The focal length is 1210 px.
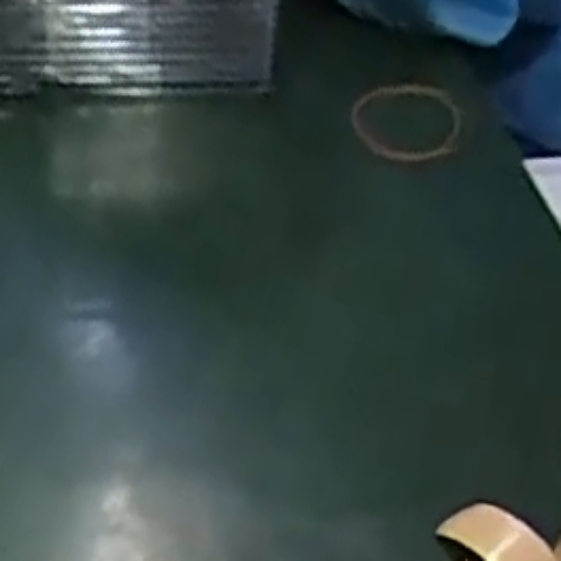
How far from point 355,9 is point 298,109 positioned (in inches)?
3.27

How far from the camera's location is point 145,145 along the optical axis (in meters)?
0.695

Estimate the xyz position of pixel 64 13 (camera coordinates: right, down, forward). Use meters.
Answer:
(-0.117, -0.144, 0.667)

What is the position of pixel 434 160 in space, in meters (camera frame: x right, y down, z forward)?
(0.080, -0.062, 0.626)

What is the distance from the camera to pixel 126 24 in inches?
26.04

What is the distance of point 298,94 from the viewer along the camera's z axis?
67.7cm

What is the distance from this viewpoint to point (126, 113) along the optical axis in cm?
69.2

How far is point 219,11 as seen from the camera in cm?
64.1

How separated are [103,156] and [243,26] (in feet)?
0.395

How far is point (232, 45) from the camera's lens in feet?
2.138

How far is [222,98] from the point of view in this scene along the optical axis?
2.217ft

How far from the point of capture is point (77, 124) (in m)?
0.700

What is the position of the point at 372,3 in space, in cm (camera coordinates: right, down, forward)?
(5.4, -16.0, 70.9)

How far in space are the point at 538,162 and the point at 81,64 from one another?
0.292 meters

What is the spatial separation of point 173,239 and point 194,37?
0.111m

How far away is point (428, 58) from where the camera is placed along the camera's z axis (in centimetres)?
71.0

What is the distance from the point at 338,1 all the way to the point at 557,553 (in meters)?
0.404
